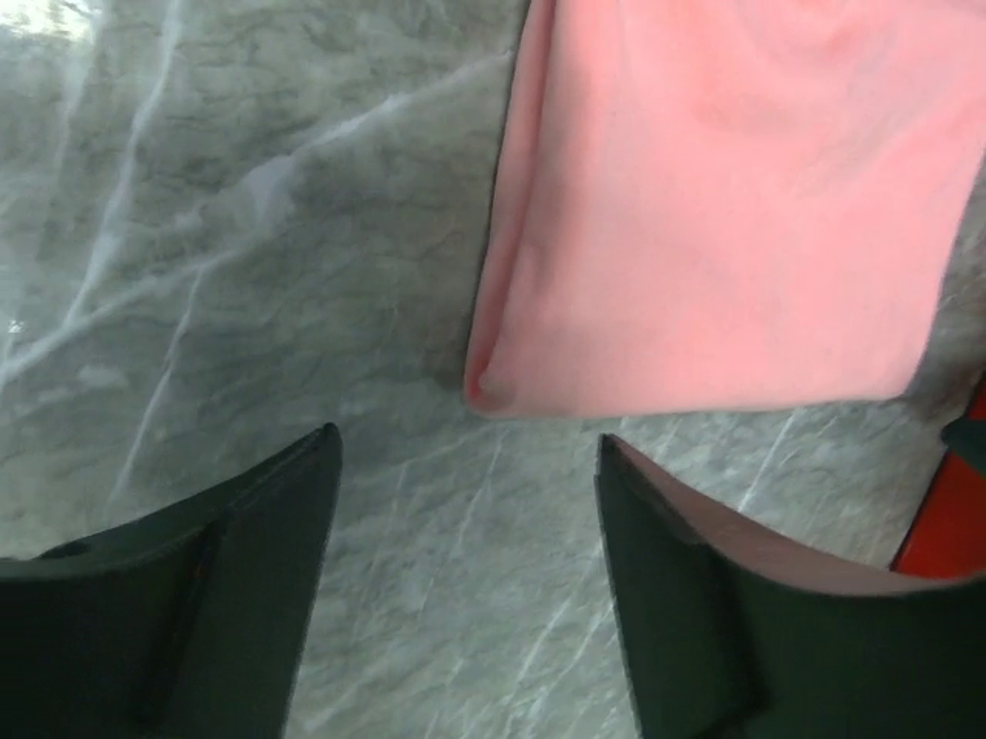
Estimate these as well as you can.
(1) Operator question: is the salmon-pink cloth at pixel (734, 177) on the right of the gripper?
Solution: Yep
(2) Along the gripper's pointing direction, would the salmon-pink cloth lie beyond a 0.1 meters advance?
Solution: Nope
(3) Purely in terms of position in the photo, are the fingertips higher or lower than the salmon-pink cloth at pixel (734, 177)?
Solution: Lower
